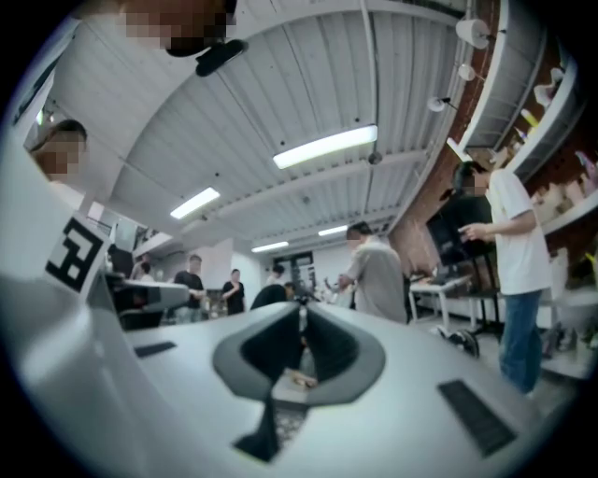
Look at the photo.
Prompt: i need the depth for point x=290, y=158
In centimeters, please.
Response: Close to 149.3 cm.

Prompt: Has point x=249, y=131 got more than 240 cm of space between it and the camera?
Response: no

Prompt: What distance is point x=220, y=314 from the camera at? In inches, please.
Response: 121.6 in or so.

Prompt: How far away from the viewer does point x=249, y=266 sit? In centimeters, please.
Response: Its depth is about 446.7 cm.

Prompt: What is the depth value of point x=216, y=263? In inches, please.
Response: It's roughly 152.1 in from the lens.

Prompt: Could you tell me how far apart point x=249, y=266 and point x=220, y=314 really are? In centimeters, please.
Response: Close to 176.1 cm.

